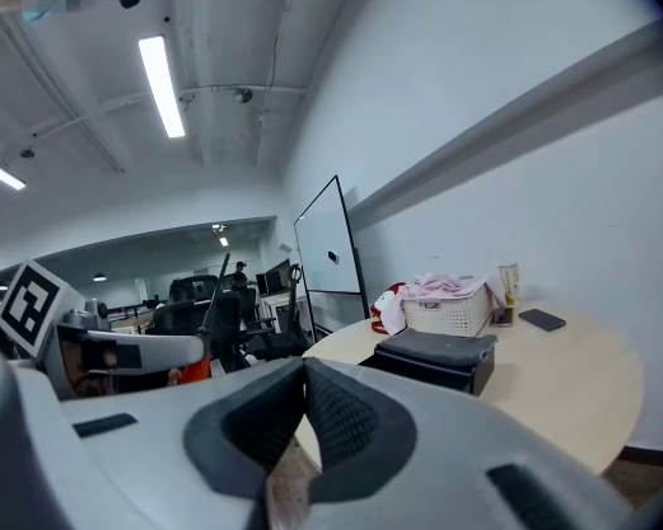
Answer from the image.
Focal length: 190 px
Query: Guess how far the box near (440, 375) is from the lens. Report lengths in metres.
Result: 0.312m
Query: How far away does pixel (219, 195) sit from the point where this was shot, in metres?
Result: 2.774m
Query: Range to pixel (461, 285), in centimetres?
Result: 65.3cm
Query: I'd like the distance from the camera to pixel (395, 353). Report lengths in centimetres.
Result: 41.2cm
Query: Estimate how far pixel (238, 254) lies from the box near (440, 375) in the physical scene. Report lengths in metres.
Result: 4.649m
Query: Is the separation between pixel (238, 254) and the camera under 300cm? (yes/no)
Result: no
